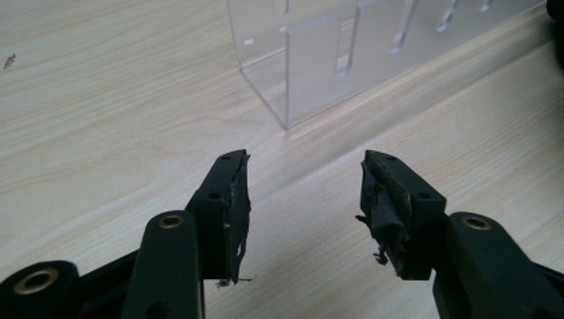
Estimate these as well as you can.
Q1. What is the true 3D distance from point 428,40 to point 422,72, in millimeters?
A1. 24 mm

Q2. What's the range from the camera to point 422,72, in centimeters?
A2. 20.5 cm

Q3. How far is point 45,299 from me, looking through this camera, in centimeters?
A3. 5.2 cm

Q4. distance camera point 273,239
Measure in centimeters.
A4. 14.6 cm

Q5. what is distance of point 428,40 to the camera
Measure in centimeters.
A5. 18.7 cm

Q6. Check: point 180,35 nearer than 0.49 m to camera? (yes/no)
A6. Yes

